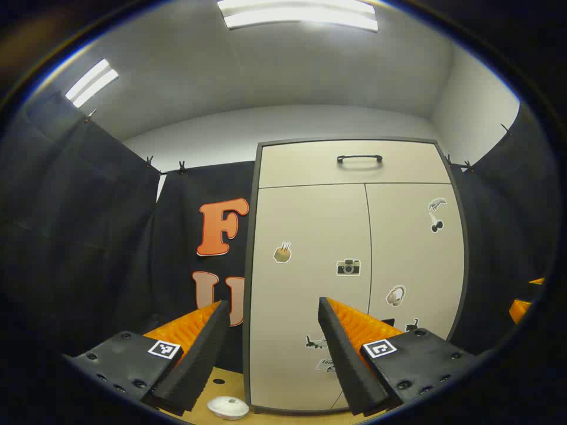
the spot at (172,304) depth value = 0.73 m.
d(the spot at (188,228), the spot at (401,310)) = 1.03 m.
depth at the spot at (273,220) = 0.45 m.
